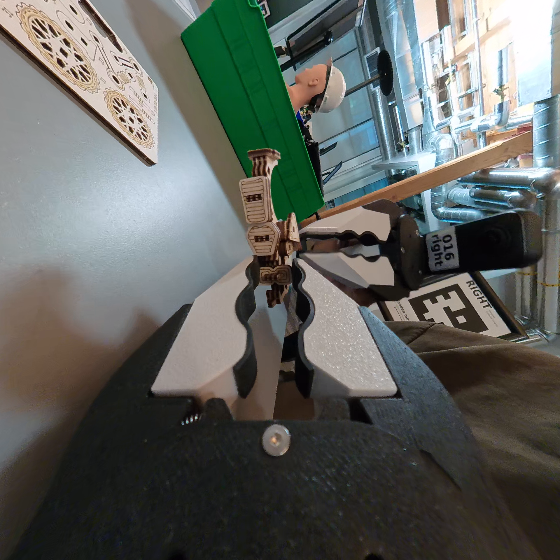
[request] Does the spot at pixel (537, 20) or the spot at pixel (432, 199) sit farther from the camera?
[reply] spot at pixel (432, 199)
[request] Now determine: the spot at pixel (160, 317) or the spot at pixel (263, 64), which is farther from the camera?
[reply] spot at pixel (263, 64)
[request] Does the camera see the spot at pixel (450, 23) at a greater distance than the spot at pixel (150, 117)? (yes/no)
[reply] yes
